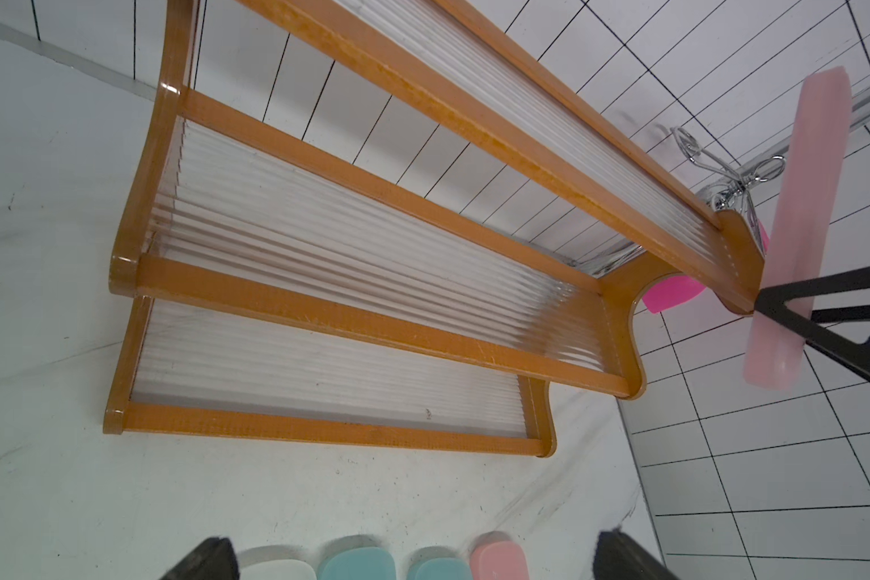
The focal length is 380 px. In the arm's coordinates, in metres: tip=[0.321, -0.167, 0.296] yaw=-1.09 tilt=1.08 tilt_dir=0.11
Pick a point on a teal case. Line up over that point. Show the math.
Teal case: at (357, 576)
Going straight down, the gripper lands at: (199, 552)
Offset right in the image ≈ 0.135 m
Offset up in the image ≈ -0.018 m
Image right, in the arm's axes = (cos(yaw), sin(yaw)) = (cos(-1.09), sin(-1.09)) = (0.462, -0.887)
Image up, in the arm's axes = (-sin(yaw), cos(yaw)) = (0.887, 0.462)
Move = offset right · image right + offset up · image up = 0.135 · (0.462, -0.887) + (-0.018) · (0.887, 0.462) = (0.046, -0.128) m
Goal = tip + move = (0.321, -0.167) + (0.046, -0.128) = (0.367, -0.295) m
Length of the move = √(0.046² + (-0.128)²) = 0.136 m
Lined up to begin with (within 0.02 m)? 0.136 ≥ 0.02, so no
